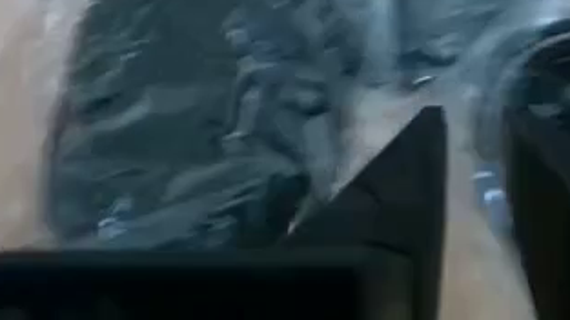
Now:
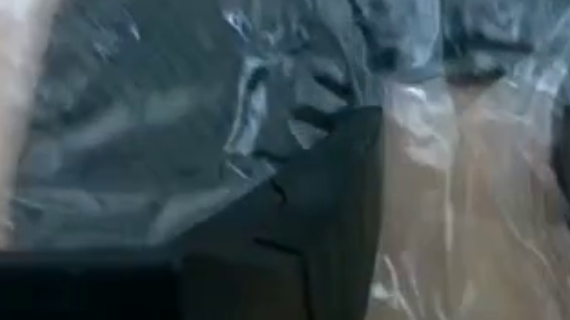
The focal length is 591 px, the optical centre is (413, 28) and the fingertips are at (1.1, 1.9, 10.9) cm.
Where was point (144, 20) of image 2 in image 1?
[161, 29]
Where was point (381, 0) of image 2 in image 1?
[348, 22]
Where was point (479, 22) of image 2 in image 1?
[423, 42]
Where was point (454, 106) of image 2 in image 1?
[407, 107]
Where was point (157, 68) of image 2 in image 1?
[173, 67]
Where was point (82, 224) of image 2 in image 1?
[109, 191]
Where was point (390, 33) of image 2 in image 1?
[354, 48]
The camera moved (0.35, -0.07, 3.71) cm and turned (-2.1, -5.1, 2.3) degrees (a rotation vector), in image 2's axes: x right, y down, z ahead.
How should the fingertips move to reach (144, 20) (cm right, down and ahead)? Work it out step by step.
In image 1: (161, 29)
Lens distortion: small
Corrected for the turn = (161, 29) rotated by (2.1, 5.1, -2.3) degrees = (221, 16)
Shift in x = 221 - 144 = 77 px
Pixels from centre = 221 - 413 = -192 px
Depth = (focal length * move right - pixels from centre * move ahead) / shift = (591 * 0.35 - (-192) * 3.71) / 77 = (206.85 - (-712.32)) / 77 = 919.17 / 77 = 11.9 cm
Right of the camera = (x - centre x) * depth / focal length = (144 - 413) * 11.9 / 591 = -5.4 cm
Down from the camera = (y - centre y) * depth / focal length = (20 - 28) * 11.9 / 591 = -0.2 cm
Offset = (right, down, depth) - fingertips = (-5.4, -0.2, 11.9) - (1.1, 1.9, 10.9) = (-6.5, -2.1, 1.0) cm
Is that point where the fingertips would close? no
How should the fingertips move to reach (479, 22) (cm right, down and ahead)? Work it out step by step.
In image 1: (423, 42)
Lens distortion: small
Corrected for the turn = (423, 42) rotated by (2.1, 5.1, -2.3) degrees = (476, 19)
Shift in x = 476 - 479 = -3 px, too small to triangulate
Depth by eye: about 12.1 cm
Right of the camera = (x - centre x) * depth / focal length = (479 - 413) * 12.1 / 591 = 1.4 cm
Down from the camera = (y - centre y) * depth / focal length = (22 - 28) * 12.1 / 591 = -0.1 cm
Offset = (right, down, depth) - fingertips = (1.4, -0.1, 12.1) - (1.1, 1.9, 10.9) = (0.3, -2.0, 1.2) cm
Is that point where the fingertips would close? no
